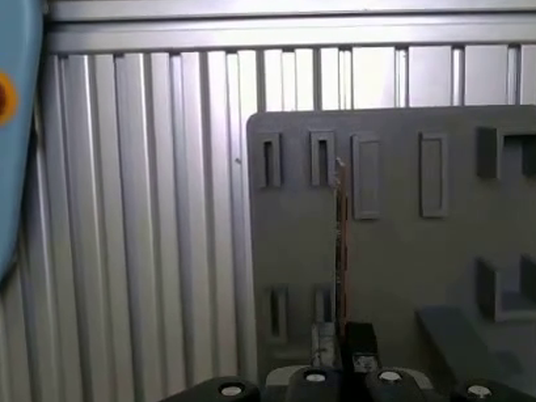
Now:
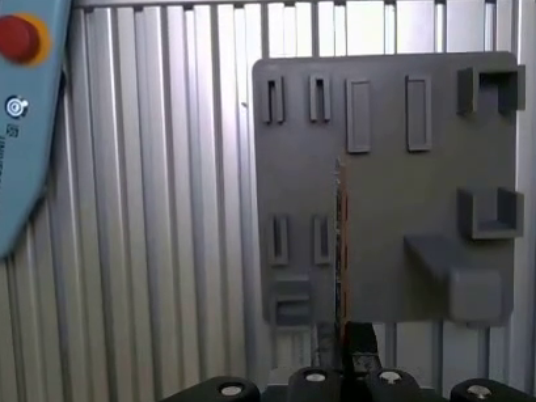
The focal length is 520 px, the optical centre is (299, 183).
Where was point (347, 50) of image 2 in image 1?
[353, 101]
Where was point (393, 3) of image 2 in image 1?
[405, 49]
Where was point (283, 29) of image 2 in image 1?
[282, 77]
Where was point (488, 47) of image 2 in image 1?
[511, 99]
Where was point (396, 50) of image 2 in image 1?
[408, 101]
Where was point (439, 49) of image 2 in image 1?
[456, 100]
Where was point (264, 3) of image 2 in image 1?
[259, 49]
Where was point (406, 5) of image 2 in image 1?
[420, 52]
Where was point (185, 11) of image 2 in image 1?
[171, 57]
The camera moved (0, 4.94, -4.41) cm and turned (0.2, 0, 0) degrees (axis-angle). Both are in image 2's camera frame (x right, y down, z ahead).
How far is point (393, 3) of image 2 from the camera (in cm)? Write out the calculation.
Same point in image 1: (405, 49)
Lens distortion: small
With the camera's turn undone = (405, 49) rotated by (-0.2, 0, 0) degrees = (405, 51)
Disparity in y = 51 − 3 = 48 px
Pixels from centre = 51 − 183 = -132 px
Depth = (focal length × move down − pixels from centre × move ahead) ÷ disparity = (520 × 4.94 − (-132) × (-4.41)) ÷ 48 = (2568.8 − 582.12) ÷ 48 = 1986.68 ÷ 48 = 41.4 cm
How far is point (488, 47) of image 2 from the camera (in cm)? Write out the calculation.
Same point in image 1: (511, 99)
Lens distortion: small
With the camera's turn undone = (511, 99) rotated by (-0.2, 0, 0) degrees = (511, 101)
Disparity in y = 101 − 47 = 54 px
Pixels from centre = 101 − 183 = -82 px
Depth = (focal length × move down − pixels from centre × move ahead) ÷ disparity = (520 × 4.94 − (-82) × (-4.41)) ÷ 54 = (2568.8 − 361.62) ÷ 54 = 2207.18 ÷ 54 = 40.9 cm
